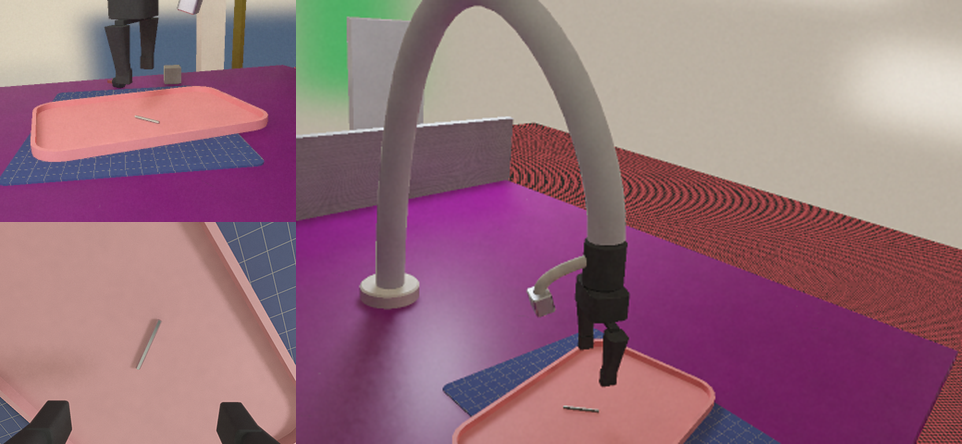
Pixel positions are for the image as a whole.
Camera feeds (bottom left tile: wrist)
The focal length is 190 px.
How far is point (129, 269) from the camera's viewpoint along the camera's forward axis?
13.8 cm

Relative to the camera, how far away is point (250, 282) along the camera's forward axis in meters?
0.142

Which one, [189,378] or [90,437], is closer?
[189,378]

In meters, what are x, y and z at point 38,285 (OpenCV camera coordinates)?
(-0.081, -0.035, 0.144)

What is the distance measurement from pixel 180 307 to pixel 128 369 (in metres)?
0.067

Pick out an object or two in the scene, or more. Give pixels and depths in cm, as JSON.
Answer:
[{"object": "tray", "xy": [107, 318], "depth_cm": 15.0}]

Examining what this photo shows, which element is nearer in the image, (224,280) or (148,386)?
(224,280)

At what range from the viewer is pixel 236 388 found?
0.547 feet

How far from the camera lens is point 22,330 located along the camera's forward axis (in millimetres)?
156

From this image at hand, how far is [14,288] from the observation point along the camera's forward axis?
0.476ft

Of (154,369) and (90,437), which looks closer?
(154,369)

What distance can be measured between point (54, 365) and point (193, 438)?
146mm

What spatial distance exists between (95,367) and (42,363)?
0.045m

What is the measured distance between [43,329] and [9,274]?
46mm

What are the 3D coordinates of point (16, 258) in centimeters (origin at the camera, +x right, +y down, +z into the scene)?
(-9.4, -5.3, 13.8)

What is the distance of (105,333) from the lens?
0.154 metres

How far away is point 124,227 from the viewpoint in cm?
13.0

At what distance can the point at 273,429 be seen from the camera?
18.0cm
